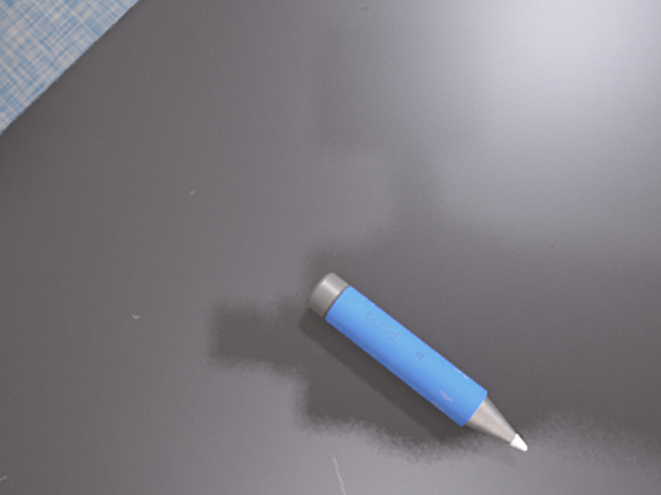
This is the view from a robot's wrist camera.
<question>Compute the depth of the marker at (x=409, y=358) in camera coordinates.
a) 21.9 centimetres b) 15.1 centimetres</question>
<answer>a</answer>
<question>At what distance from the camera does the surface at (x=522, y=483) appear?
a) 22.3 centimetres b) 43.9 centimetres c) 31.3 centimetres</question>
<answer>a</answer>
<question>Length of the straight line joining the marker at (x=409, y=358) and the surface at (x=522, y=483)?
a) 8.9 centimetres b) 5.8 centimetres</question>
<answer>b</answer>
